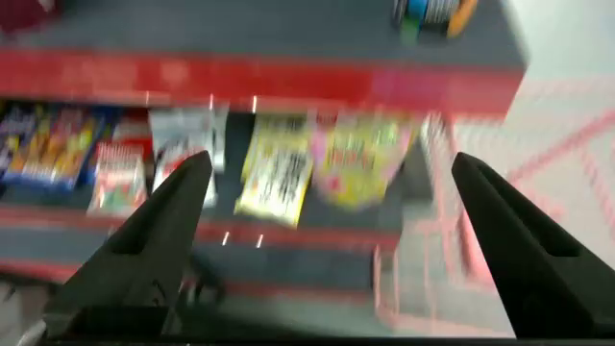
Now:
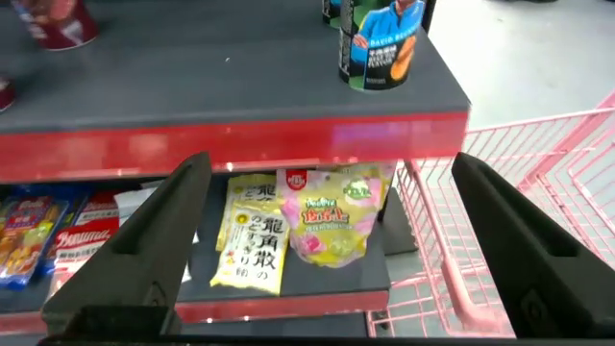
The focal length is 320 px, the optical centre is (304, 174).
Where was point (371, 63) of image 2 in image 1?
[430, 9]
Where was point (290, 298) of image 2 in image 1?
[306, 231]
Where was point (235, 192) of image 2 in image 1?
[263, 125]
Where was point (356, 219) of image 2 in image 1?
[380, 166]
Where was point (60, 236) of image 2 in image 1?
[99, 147]
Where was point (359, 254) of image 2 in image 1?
[378, 198]
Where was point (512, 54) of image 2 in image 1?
out of view
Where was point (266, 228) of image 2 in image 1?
[291, 161]
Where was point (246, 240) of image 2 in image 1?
[270, 172]
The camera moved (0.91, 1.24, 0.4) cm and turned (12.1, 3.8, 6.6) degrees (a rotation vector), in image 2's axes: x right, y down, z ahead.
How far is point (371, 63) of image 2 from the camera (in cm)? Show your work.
Same point in image 1: (430, 9)
Lens distortion: small
Corrected for the turn = (430, 9) rotated by (-12.1, -3.8, -6.6) degrees = (383, 79)
Shift in y = 79 - 63 = 16 px
Pixels from centre = 79 - 174 = -95 px
Depth = (focal length * move down - pixels from centre * move ahead) / shift = (320 * 1.24 - (-95) * 0.4) / 16 = (396.8 - (-38)) / 16 = 434.8 / 16 = 27.2 cm
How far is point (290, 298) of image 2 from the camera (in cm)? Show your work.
Same point in image 1: (306, 231)
Lens distortion: small
Corrected for the turn = (306, 231) rotated by (-12.1, -3.8, -6.6) degrees = (295, 305)
Shift in y = 305 - 298 = 7 px, too small to triangulate
Estimated depth ~ 58.6 cm
